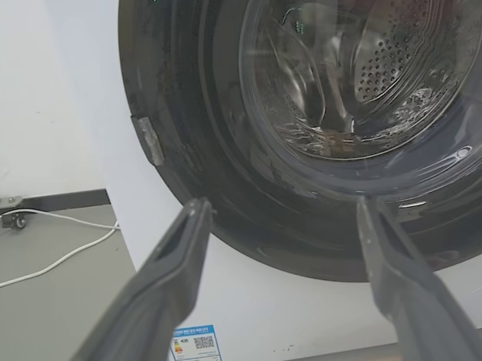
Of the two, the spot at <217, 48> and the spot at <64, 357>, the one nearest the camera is the spot at <217, 48>.
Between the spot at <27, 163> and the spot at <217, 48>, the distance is 0.996 m.
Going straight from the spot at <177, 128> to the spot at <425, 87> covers 0.288 m.
